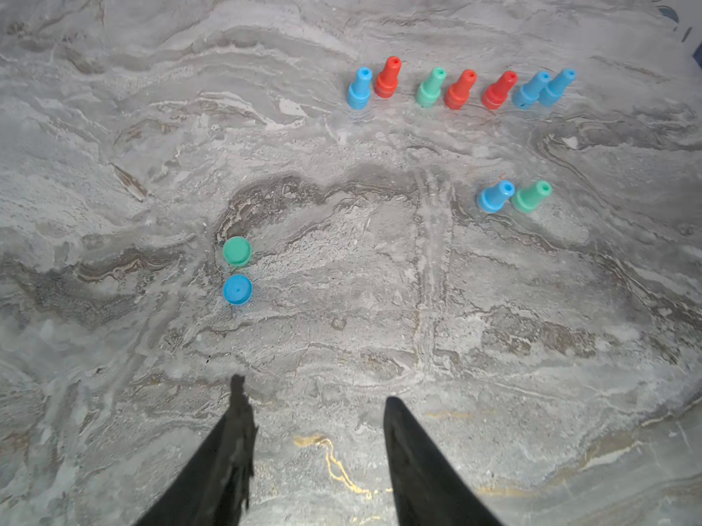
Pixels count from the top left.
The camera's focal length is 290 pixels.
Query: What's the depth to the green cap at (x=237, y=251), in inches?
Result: 10.6
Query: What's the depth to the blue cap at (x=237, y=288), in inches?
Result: 10.1
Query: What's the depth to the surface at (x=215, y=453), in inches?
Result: 2.7
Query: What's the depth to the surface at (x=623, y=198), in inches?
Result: 15.4
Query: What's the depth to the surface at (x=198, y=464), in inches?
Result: 2.6
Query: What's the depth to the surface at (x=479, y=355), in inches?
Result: 11.8
